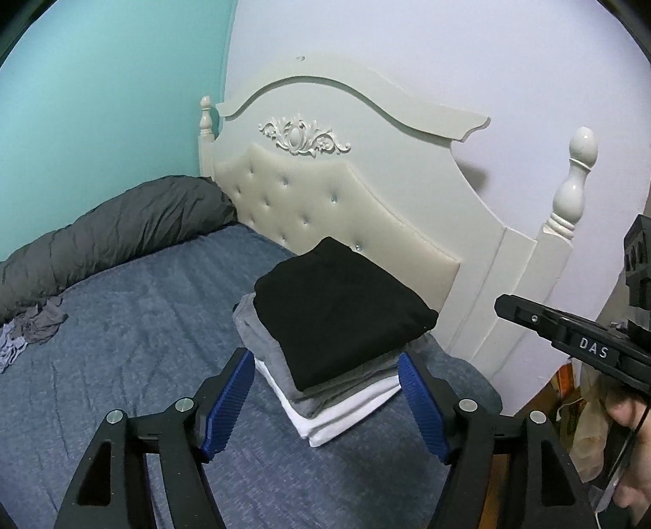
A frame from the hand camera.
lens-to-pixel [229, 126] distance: 96.6 cm
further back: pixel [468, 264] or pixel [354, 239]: pixel [354, 239]
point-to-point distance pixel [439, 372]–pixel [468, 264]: 25.8 cm
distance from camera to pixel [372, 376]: 40.5 cm
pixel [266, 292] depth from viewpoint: 40.2 cm
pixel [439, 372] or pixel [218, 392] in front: pixel [218, 392]
